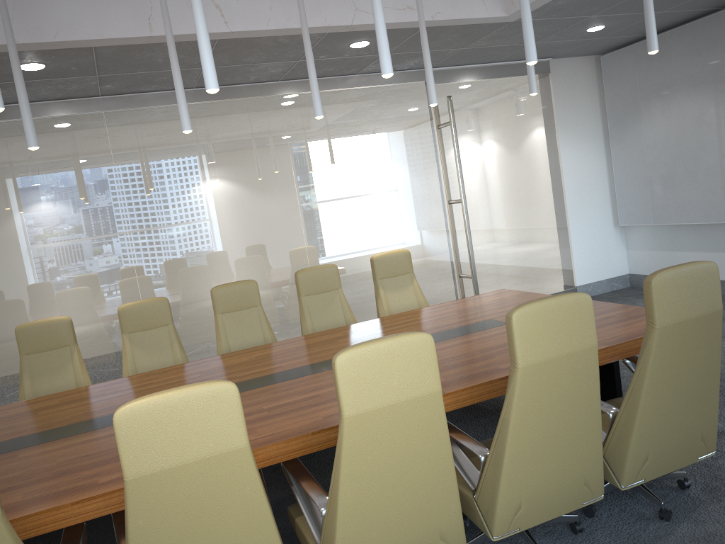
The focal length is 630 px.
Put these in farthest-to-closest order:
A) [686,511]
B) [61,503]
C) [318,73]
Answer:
1. [318,73]
2. [686,511]
3. [61,503]

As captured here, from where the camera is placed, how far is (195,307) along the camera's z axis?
7.31 meters

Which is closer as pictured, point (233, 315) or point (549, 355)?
point (549, 355)

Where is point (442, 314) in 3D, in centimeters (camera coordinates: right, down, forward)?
(68, 36, 534)

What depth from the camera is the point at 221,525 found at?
2345 mm

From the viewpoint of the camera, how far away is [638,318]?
4.18 m

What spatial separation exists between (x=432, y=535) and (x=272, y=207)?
5.35m

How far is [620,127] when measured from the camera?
8968mm

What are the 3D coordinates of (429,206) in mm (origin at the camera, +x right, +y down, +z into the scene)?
(888, -869, 8330)

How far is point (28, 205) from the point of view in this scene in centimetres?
664

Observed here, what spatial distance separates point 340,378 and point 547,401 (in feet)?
3.36

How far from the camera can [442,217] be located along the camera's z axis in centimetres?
841

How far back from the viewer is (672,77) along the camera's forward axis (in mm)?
8020

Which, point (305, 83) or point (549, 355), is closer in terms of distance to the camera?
point (549, 355)

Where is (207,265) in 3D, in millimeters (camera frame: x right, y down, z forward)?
(-1815, -79, 7333)

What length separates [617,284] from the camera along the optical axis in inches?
376

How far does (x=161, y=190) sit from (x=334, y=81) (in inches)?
97.8

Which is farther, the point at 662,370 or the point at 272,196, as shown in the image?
the point at 272,196

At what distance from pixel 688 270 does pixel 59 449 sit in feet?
11.0

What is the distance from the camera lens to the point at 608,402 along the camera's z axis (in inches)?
156

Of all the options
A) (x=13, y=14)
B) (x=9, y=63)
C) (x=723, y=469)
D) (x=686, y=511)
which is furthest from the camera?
(x=9, y=63)

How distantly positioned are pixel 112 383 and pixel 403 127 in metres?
4.98

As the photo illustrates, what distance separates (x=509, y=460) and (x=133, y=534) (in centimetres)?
160
